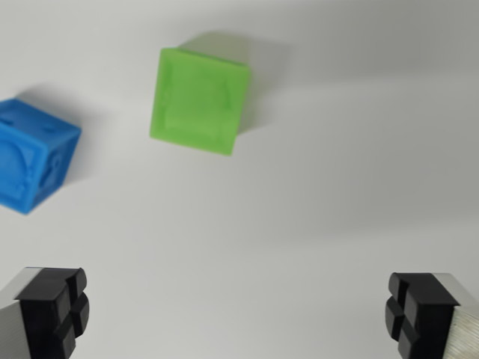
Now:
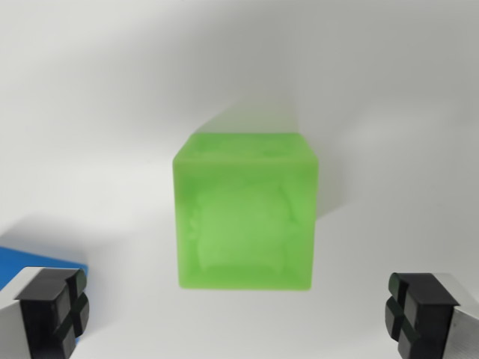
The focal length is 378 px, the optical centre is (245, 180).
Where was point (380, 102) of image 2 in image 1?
[306, 58]
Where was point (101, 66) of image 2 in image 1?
out of view
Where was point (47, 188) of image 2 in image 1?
[64, 64]
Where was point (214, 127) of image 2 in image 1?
[192, 48]
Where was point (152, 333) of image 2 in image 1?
[117, 191]
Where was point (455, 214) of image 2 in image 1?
[340, 147]
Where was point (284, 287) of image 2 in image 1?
[214, 151]
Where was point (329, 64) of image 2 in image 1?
[278, 23]
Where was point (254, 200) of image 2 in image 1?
[207, 88]
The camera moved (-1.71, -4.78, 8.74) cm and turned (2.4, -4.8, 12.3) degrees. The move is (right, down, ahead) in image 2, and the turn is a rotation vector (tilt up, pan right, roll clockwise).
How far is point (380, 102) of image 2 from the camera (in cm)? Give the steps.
Match in image 1: (306, 58)
Lens distortion: small
Corrected for the turn = (306, 58) rotated by (-2.4, 4.8, -12.3) degrees = (312, 60)
Shift in x = 312 − 380 = -68 px
Pixels from centre = 312 − 245 = 67 px
Depth = (focal length × move right − pixels from centre × move ahead) ÷ shift = (378 × (-1.71) − 67 × 8.74) ÷ (-68) = (-646.38 − 585.58) ÷ (-68) = -1231.96 ÷ (-68) = 18.1 cm
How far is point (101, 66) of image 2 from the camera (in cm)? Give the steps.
Match in image 1: out of view, so can't triangulate
Depth ≈ 17.7 cm
